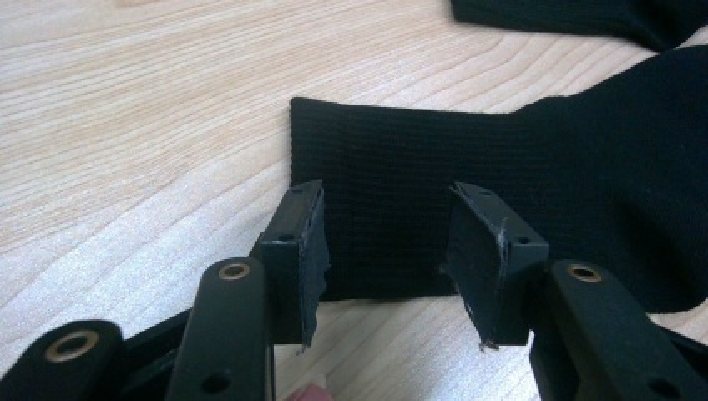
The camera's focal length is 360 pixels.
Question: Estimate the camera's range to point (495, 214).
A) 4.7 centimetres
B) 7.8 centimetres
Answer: B)

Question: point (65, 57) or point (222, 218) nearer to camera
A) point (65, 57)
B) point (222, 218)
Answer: B)

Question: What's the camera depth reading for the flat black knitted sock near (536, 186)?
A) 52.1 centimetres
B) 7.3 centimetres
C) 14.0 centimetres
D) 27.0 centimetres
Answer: C)

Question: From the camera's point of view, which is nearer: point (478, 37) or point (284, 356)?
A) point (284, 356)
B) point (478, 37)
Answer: A)

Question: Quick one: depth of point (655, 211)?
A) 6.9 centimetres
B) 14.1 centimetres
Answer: B)

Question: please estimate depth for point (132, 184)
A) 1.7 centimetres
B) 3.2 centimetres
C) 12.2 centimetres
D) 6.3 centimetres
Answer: C)

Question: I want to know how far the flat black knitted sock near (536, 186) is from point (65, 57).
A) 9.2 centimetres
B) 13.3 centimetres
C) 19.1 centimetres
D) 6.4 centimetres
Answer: C)

